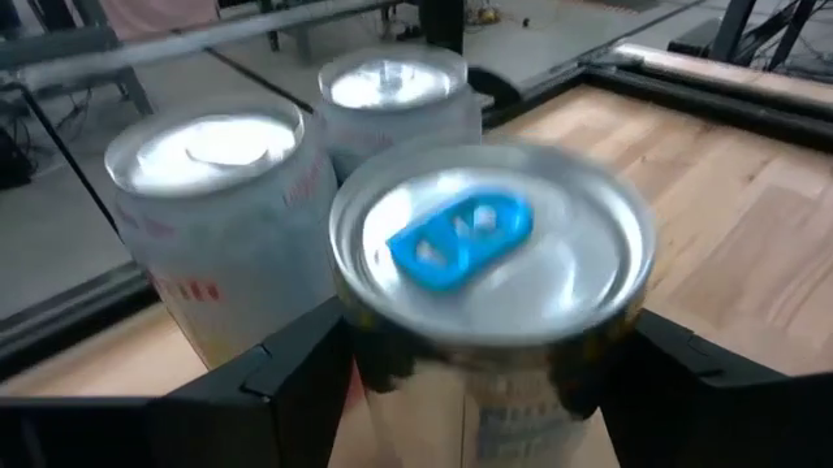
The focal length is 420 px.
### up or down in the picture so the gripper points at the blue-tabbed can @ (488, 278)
up

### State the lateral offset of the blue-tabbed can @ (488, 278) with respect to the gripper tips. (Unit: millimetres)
right: 2

